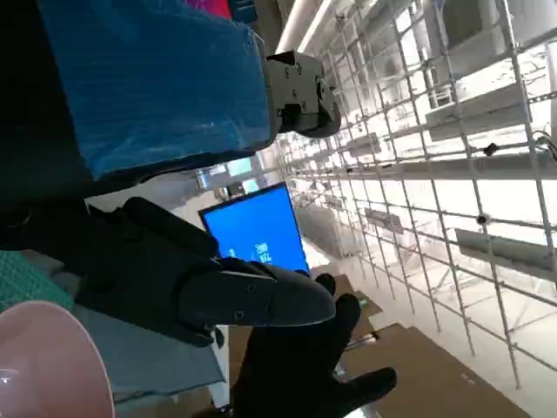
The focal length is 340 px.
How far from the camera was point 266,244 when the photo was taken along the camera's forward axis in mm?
1357

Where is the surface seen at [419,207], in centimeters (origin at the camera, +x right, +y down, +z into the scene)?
(183.2, -4.6, 437.3)

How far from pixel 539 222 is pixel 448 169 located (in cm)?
99.6

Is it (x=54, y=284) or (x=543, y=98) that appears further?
(x=543, y=98)

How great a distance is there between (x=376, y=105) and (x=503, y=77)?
1.995m

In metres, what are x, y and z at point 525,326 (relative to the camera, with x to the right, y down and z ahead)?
(2.392, 1.108, 3.259)

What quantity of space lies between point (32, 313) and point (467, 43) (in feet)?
11.474

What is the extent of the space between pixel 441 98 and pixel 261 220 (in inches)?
114.50

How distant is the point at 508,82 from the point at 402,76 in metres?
1.394

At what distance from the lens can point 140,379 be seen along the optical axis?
105.2cm

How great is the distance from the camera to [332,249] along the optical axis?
21.694ft

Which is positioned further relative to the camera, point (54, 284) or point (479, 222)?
point (479, 222)

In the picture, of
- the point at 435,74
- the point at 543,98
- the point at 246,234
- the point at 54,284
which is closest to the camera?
the point at 54,284

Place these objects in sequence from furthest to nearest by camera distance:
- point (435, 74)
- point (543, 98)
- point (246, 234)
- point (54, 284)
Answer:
point (435, 74) > point (543, 98) > point (246, 234) > point (54, 284)

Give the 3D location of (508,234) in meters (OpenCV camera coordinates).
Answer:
(2.173, 0.220, 3.176)

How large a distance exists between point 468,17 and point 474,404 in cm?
331.3

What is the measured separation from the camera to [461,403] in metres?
3.035

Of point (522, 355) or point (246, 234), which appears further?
point (522, 355)

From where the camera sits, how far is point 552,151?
2.436 metres

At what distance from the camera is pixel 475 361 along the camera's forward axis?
3.605 metres

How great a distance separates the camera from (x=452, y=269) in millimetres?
4149

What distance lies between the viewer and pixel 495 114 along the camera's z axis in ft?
9.272

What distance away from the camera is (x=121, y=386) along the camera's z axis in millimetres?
1054
